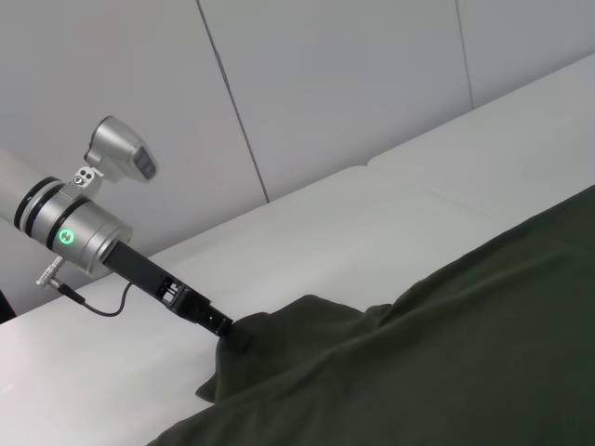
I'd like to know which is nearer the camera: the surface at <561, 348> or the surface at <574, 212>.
the surface at <561, 348>

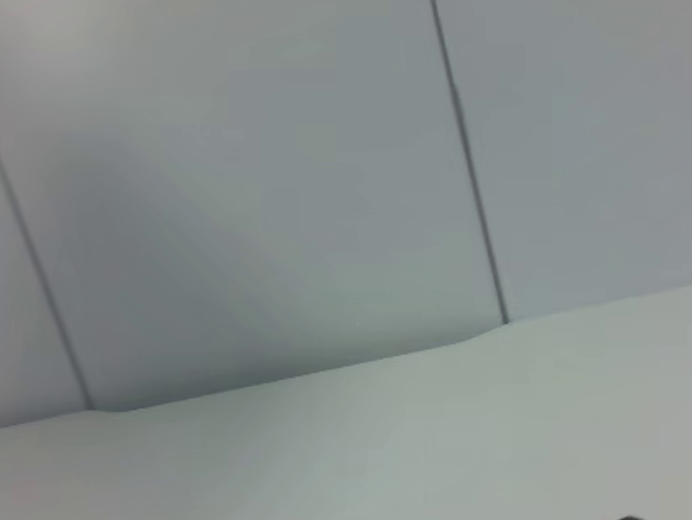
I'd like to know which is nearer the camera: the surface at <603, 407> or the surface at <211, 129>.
the surface at <603, 407>

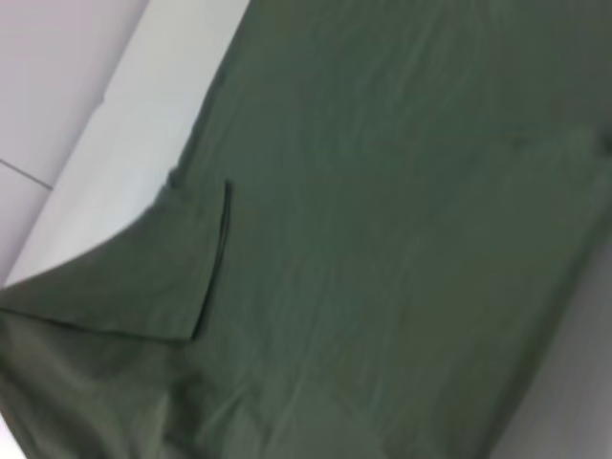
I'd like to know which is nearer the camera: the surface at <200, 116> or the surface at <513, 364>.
the surface at <513, 364>

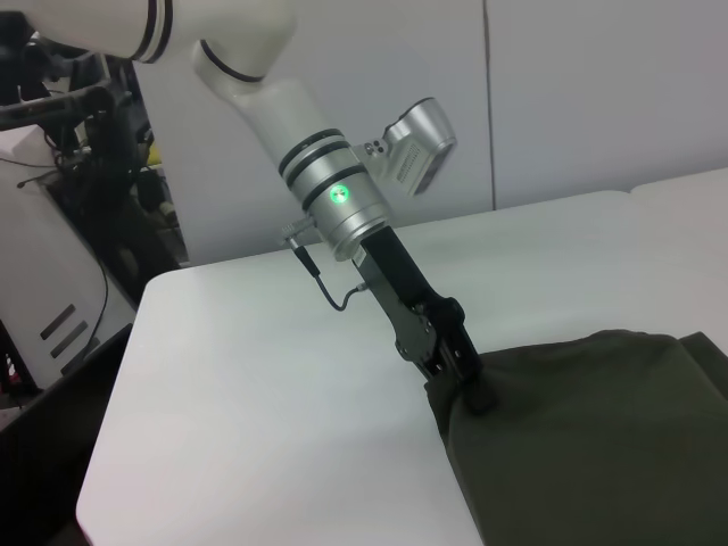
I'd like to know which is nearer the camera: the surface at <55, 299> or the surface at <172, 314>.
the surface at <172, 314>

